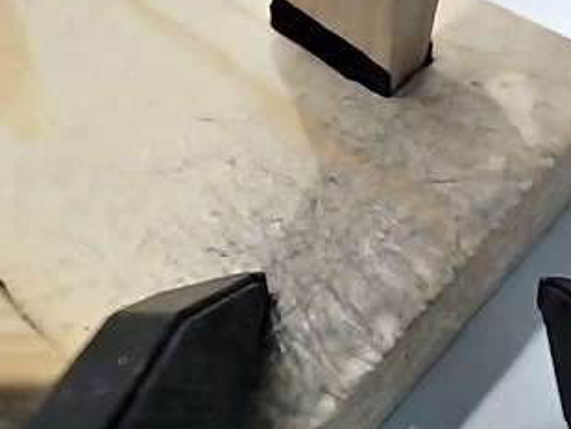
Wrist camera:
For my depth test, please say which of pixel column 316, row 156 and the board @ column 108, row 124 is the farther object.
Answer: the board @ column 108, row 124
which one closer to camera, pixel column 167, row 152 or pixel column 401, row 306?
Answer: pixel column 401, row 306
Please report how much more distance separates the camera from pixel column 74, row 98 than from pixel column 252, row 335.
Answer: ~6.0cm
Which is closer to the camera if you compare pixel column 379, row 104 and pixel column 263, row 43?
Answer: pixel column 379, row 104
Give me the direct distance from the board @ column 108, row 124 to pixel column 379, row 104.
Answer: ~6.4cm
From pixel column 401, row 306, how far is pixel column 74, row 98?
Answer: ~9.9cm
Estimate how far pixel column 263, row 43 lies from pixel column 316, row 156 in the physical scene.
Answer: ~3.9cm
